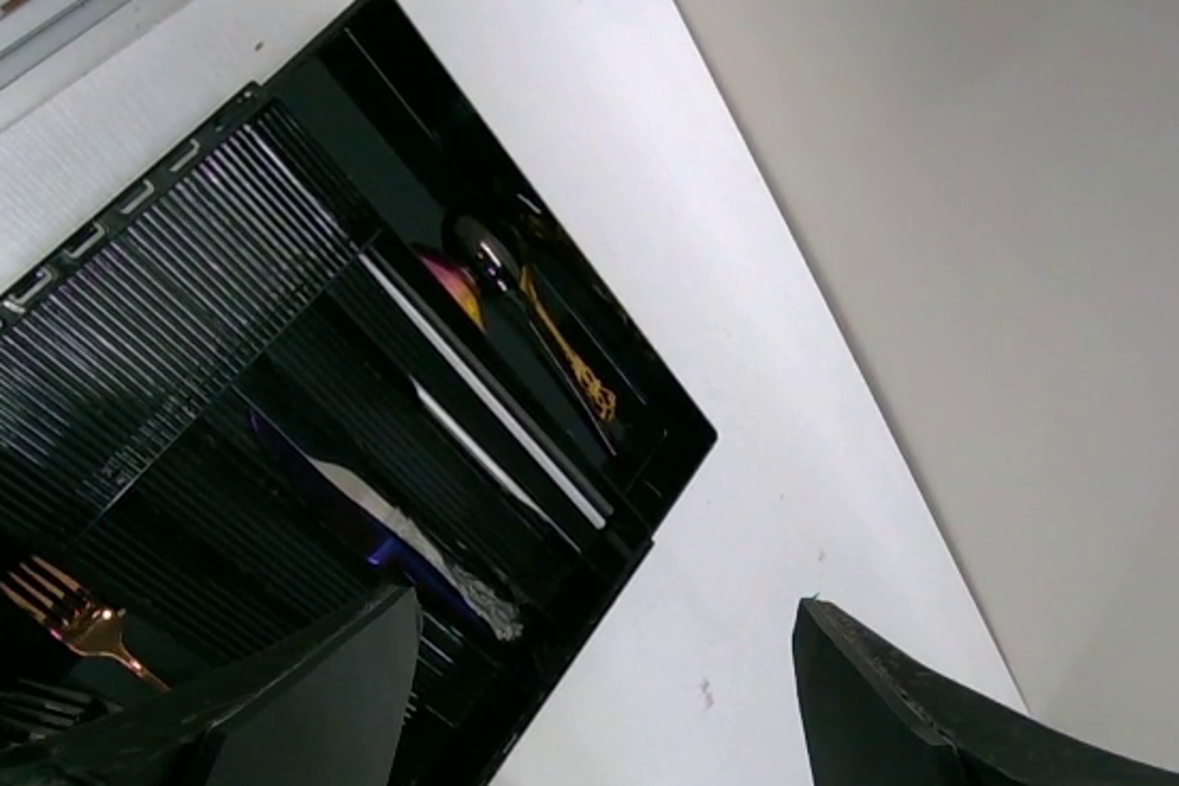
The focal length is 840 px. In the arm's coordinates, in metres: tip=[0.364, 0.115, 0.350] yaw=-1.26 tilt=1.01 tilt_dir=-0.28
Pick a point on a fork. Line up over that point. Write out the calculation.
Fork: at (86, 624)
Going straight down, the gripper lands at: (166, 491)
Gap right in the image ≈ -0.036 m
Gap up in the image ≈ -0.060 m
Image right, in the arm's axes = (cos(yaw), sin(yaw)) = (cos(-1.26), sin(-1.26)) = (0.306, -0.952)
Image up, in the arm's axes = (-sin(yaw), cos(yaw)) = (0.952, 0.306)
Move = gap right · image right + gap up · image up = -0.036 · (0.306, -0.952) + (-0.060) · (0.952, 0.306) = (-0.068, 0.016) m
Target = tip + move = (0.364, 0.115) + (-0.068, 0.016) = (0.296, 0.131) m
Distance to move = √((-0.068)² + 0.016²) = 0.070 m
Lined up to begin with (within 0.02 m)? 0.070 ≥ 0.02, so no
